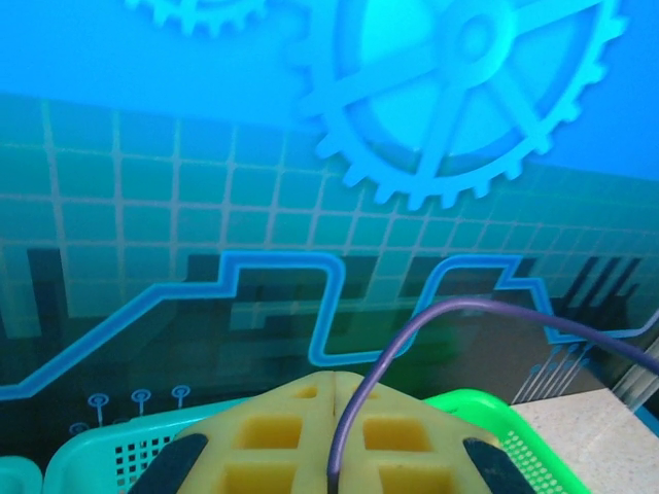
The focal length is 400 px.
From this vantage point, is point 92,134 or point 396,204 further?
point 396,204

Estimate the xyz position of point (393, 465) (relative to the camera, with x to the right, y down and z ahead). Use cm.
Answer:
(0.9, 3.2, 5.8)

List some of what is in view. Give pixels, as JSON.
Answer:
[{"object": "purple cable", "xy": [463, 303]}]

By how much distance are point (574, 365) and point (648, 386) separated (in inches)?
7.66

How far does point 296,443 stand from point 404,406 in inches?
0.81

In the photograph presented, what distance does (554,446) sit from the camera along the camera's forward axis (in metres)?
0.60

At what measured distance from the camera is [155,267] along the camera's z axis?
0.32 meters

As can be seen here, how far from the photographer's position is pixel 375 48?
28.2cm

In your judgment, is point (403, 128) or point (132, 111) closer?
point (132, 111)

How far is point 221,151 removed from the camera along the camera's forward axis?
28.8 centimetres

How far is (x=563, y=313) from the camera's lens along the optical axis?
0.56 metres

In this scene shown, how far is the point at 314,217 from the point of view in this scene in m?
0.34

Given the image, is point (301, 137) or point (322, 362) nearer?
point (301, 137)

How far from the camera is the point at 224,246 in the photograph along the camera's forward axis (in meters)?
0.33

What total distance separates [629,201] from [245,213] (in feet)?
1.46

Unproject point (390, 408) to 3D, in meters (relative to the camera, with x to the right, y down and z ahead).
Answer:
(0.011, 0.029, 0.072)

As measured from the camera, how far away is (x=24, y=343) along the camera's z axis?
1.047 ft

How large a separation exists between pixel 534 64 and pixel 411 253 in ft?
0.64
